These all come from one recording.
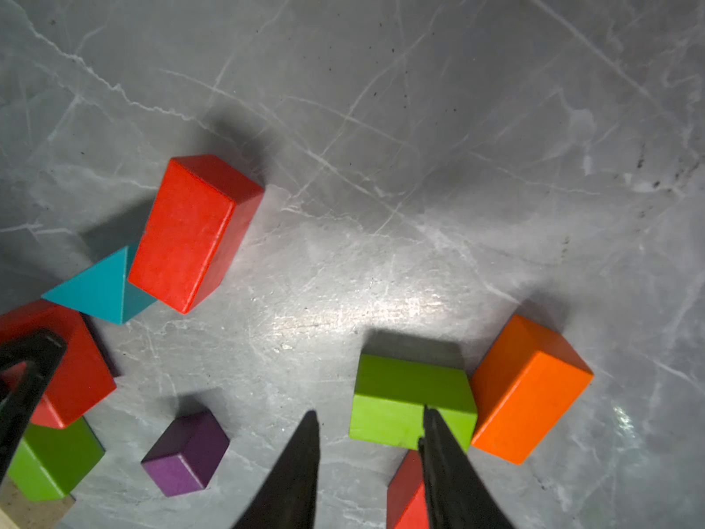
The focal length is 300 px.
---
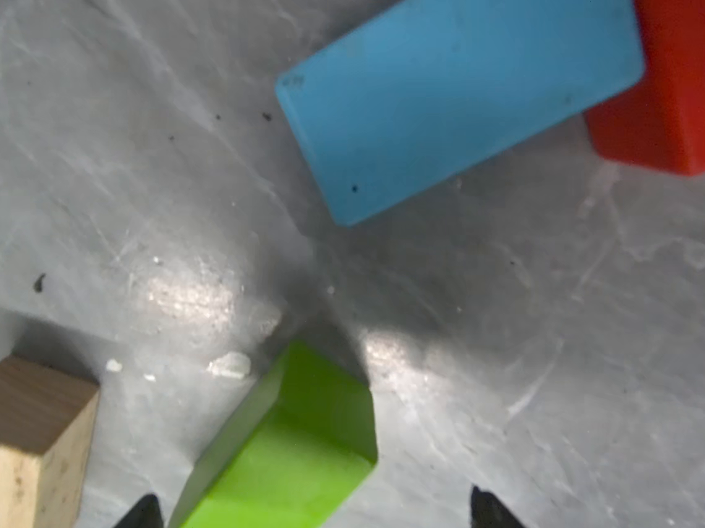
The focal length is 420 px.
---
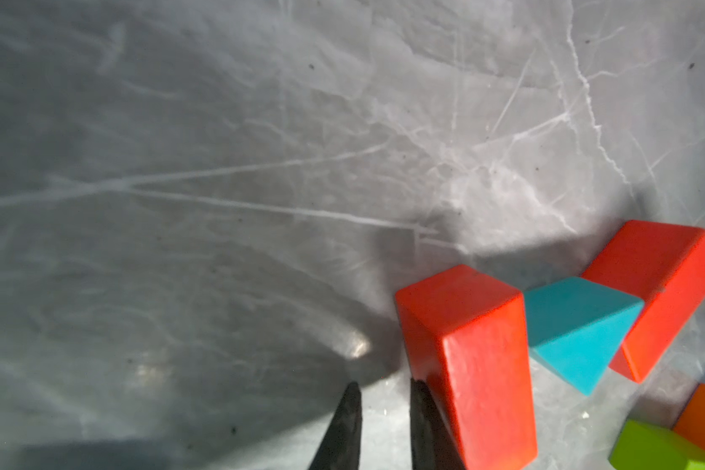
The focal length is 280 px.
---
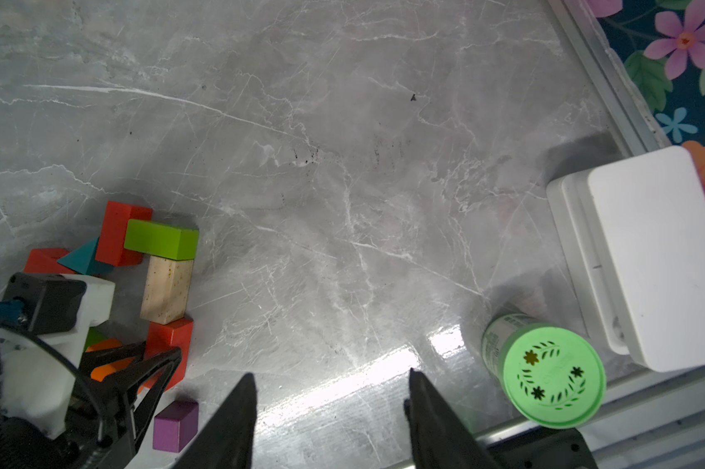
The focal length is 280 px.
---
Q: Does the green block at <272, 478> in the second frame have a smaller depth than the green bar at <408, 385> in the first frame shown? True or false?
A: true
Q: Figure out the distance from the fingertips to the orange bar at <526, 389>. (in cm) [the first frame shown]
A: 8.8 cm
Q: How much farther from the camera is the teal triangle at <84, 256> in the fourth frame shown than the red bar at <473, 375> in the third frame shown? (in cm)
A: 21.9 cm
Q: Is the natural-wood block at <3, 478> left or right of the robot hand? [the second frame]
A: left
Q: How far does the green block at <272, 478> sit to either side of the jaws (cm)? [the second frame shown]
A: left: 0.7 cm
